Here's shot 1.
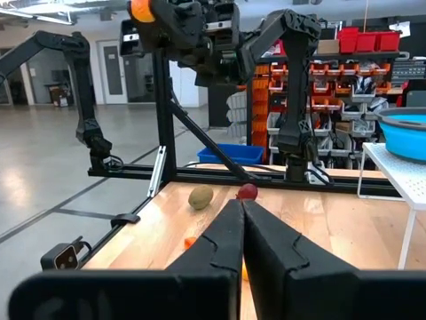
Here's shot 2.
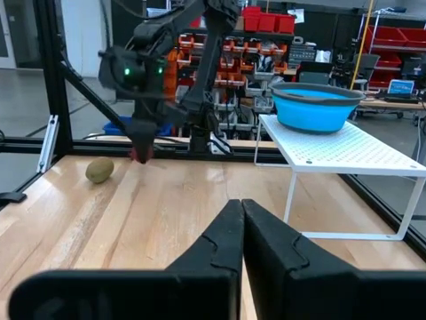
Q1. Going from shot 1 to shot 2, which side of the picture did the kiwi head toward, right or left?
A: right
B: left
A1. B

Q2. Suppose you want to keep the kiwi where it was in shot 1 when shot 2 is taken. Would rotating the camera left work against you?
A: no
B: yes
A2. A

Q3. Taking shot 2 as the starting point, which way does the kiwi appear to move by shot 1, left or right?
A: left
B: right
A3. B

